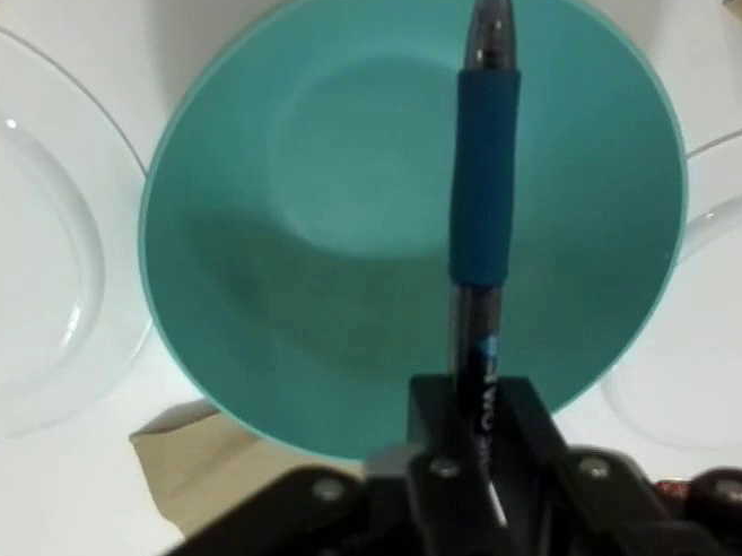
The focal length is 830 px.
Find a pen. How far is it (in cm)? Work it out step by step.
Location: (489, 79)
Edges: (451, 219), (511, 222)
Apparent span = sqrt((511 - 451)^2 + (222 - 219)^2) = 60 px
Real span: about 1.0 cm
Depth = focal length * real span / apparent span = 830 * 1.0 / 60 = 13.8 cm
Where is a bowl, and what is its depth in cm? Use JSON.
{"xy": [294, 206], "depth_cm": 30.4}
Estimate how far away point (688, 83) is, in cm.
30.0
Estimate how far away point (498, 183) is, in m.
0.142
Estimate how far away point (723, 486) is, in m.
0.121
